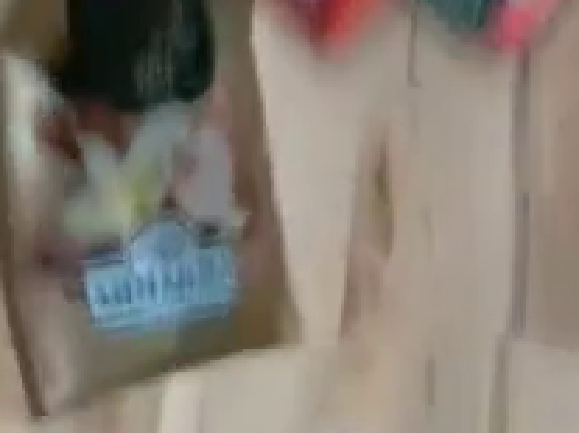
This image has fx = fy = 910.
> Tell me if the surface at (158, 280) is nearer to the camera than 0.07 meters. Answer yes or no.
no
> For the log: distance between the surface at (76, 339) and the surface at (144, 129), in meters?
0.037 meters
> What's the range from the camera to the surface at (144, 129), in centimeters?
15.4 centimeters
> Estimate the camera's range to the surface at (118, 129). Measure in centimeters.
15.1 centimeters
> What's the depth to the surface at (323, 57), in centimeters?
25.8 centimeters
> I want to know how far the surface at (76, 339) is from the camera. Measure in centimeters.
14.3 centimeters
